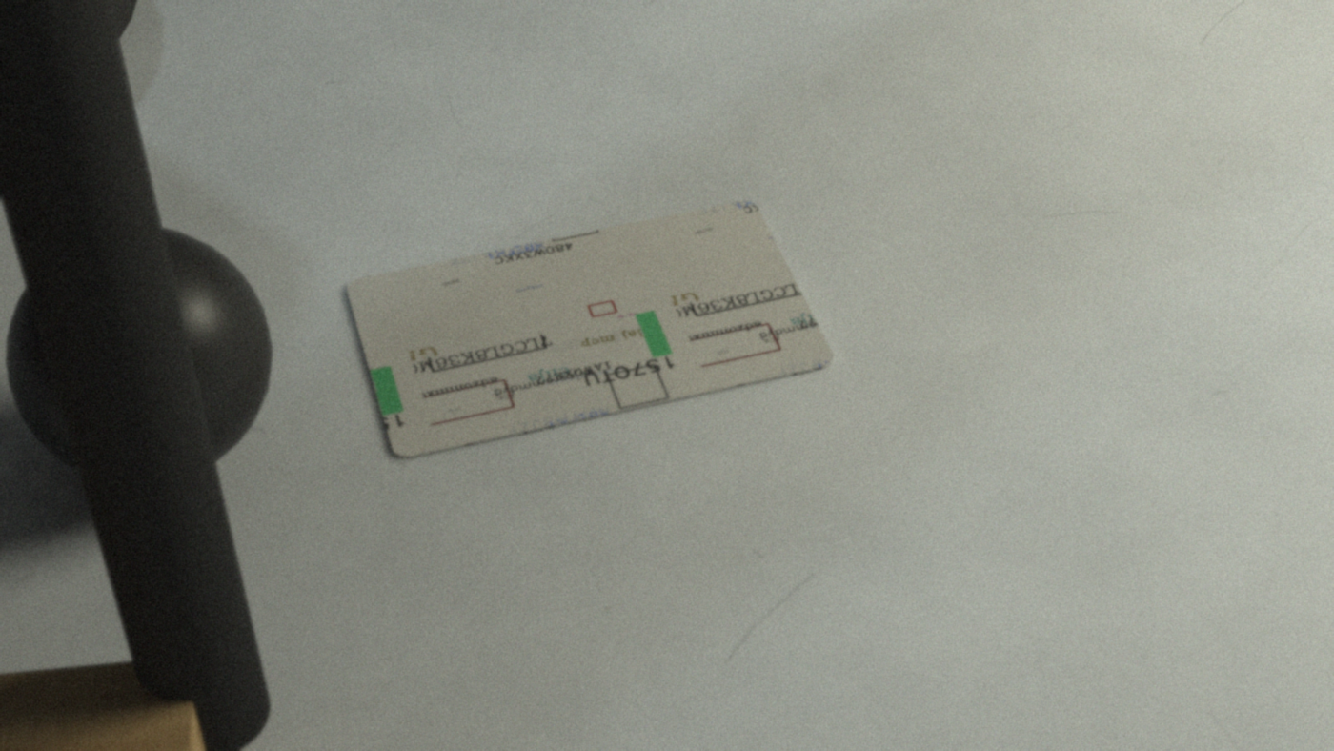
What depth does the camera see the card at pixel 582,328 at? Answer: Around 45.5 centimetres.
How far from the camera would you say the spot at pixel 250,453 is? Answer: Around 43.4 centimetres.
Find the distance between the spot at pixel 422,541 and the camera. Answer: Around 41.5 centimetres.
What's the camera's distance to the spot at pixel 305,706? Answer: Around 38.8 centimetres.
